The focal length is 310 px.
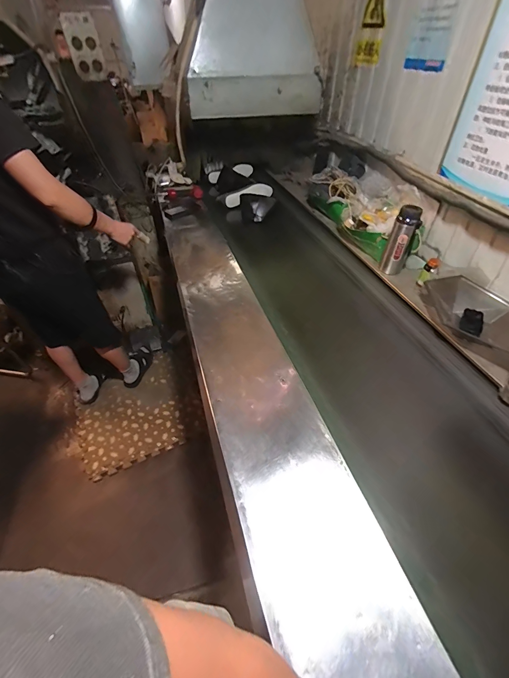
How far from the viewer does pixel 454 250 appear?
42.28 inches

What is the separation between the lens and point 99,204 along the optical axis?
167.7cm

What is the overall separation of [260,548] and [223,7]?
6.006 ft

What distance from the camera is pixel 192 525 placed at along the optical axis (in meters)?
1.200

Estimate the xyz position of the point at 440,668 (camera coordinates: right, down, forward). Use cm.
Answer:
(24.7, 43.8, 41.0)

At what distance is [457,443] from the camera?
715 mm

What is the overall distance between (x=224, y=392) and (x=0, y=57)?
159.0 cm

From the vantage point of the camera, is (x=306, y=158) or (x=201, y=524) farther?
(x=306, y=158)

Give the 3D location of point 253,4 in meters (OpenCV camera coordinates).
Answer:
(-0.003, -1.416, 1.303)

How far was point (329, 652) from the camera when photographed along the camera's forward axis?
42.6 cm

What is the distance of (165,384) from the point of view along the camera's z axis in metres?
1.712

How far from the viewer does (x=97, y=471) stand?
1366mm

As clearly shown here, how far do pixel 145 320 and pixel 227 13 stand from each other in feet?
4.945

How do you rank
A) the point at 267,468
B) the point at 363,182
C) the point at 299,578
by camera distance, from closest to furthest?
1. the point at 299,578
2. the point at 267,468
3. the point at 363,182

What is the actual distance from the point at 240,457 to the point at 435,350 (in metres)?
0.623

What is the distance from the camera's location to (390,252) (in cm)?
108.9

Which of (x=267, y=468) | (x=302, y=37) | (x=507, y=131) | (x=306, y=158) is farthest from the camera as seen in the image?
(x=306, y=158)

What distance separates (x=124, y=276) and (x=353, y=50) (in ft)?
4.955

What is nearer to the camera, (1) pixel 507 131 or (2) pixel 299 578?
(2) pixel 299 578

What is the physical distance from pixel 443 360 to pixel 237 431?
0.596 metres

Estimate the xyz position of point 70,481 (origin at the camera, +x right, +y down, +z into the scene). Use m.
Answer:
(-0.793, 0.613, 1.327)

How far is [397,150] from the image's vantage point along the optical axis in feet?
4.003

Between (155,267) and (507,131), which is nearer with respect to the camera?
(507,131)
